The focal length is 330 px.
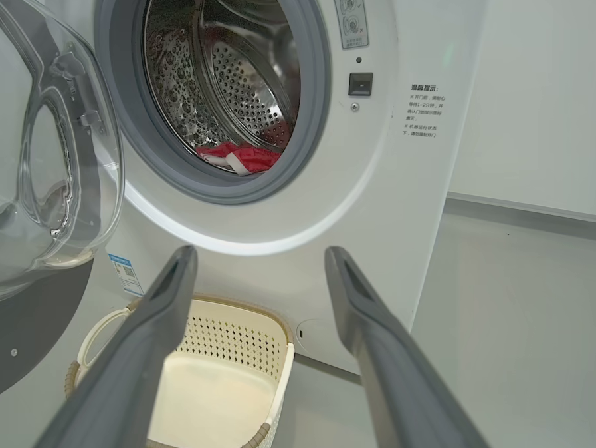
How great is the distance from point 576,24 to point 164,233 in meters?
0.852

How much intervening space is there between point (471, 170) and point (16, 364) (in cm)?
98.1

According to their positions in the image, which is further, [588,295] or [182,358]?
[588,295]

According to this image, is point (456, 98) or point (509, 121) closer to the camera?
point (456, 98)

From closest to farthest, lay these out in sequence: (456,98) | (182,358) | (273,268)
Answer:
(456,98)
(273,268)
(182,358)

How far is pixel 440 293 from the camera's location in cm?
74.8

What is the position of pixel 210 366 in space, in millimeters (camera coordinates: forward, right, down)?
(564, -157, 258)

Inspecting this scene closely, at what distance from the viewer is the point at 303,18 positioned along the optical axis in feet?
1.040

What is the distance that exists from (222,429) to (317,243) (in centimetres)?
32.6

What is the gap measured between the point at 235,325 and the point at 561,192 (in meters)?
0.832

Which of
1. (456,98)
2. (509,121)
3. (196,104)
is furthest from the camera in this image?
(509,121)

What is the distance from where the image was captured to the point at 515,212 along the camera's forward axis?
1.031 m

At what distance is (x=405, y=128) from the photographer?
1.069ft

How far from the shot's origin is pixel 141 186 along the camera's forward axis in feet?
1.649

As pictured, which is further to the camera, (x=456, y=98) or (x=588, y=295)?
(x=588, y=295)

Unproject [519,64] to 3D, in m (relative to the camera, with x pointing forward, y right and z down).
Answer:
(0.760, 0.452, -0.325)

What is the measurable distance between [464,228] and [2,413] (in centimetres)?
111.2

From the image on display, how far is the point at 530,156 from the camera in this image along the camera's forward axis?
2.777 feet

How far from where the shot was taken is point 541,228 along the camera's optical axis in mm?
962

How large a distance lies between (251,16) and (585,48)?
2.109ft

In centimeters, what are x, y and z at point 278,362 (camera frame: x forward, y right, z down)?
(51.2, -3.1, 22.0)

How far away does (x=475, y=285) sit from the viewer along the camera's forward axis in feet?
2.522

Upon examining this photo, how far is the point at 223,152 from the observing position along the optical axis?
55.5cm
